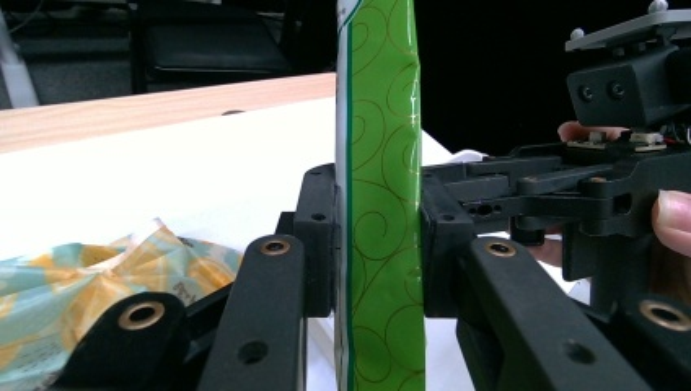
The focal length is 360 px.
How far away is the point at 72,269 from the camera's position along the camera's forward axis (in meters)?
0.183

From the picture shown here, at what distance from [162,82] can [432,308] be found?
3.326 feet

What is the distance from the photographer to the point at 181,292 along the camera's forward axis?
0.191m

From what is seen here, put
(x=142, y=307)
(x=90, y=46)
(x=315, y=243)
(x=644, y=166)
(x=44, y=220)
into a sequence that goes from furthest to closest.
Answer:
(x=90, y=46), (x=44, y=220), (x=644, y=166), (x=315, y=243), (x=142, y=307)

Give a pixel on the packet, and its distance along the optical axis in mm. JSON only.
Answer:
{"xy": [378, 163], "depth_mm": 88}

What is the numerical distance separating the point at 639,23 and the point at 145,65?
3.296ft

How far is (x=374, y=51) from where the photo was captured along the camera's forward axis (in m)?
0.091

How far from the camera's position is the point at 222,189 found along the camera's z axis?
0.335 meters

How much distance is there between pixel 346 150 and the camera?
0.090 m

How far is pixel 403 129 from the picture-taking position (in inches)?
3.49

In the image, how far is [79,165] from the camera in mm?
308

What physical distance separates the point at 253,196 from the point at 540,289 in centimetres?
30.5

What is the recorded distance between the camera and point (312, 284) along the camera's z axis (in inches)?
3.27

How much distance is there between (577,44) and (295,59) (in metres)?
1.006

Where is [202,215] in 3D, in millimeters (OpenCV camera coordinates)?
(-125, 18, 308)

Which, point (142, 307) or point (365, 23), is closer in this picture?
point (142, 307)

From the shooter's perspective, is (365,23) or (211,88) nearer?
(365,23)

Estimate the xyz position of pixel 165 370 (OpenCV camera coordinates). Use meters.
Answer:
(-0.027, 0.026, 0.053)
